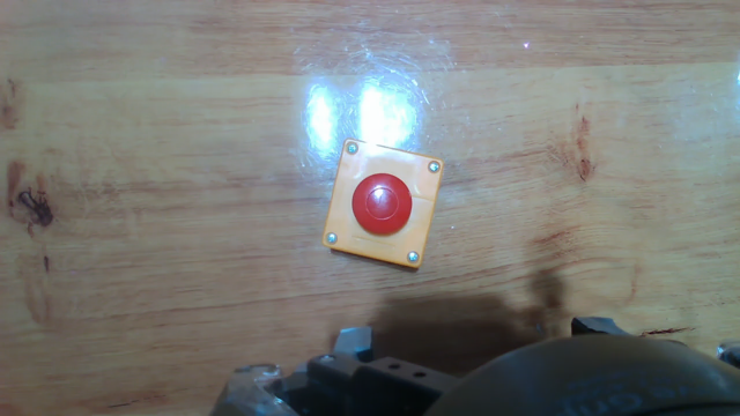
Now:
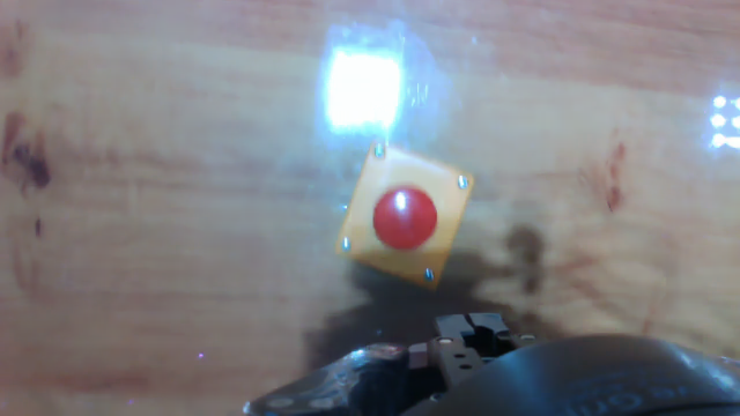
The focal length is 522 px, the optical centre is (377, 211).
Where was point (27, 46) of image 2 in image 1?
[22, 97]
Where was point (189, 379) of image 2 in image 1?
[200, 393]
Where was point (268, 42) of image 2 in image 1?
[242, 65]
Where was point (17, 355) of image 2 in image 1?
[37, 388]
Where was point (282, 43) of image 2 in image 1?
[255, 65]
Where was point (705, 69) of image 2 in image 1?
[653, 39]
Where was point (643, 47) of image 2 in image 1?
[591, 26]
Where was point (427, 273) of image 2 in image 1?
[411, 255]
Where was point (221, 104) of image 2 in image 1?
[205, 128]
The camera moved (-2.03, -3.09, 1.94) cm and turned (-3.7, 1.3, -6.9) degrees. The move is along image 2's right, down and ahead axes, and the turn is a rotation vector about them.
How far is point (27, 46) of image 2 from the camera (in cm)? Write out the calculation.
Match in image 1: (22, 97)
Lens distortion: small
With the camera's turn undone = (22, 97) rotated by (3.7, -1.3, 6.9) degrees = (16, 15)
Shift in y = 15 - 46 = -31 px
Pixels from centre = 15 - 211 = -196 px
Depth = (focal length * move down - pixels from centre * move ahead) / shift = (522 * (-3.09) - (-196) * 1.94) / (-31) = (-1612.98 - (-380.24)) / (-31) = -1232.74 / (-31) = 39.8 cm
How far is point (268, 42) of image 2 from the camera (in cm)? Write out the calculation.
Match in image 1: (242, 65)
Lens distortion: small
With the camera's turn undone = (242, 65) rotated by (3.7, -1.3, 6.9) degrees = (247, 11)
Shift in y = 11 - 42 = -31 px
Pixels from centre = 11 - 211 = -200 px
Depth = (focal length * move down - pixels from centre * move ahead) / shift = (522 * (-3.09) - (-200) * 1.94) / (-31) = (-1612.98 - (-388)) / (-31) = -1224.98 / (-31) = 39.5 cm
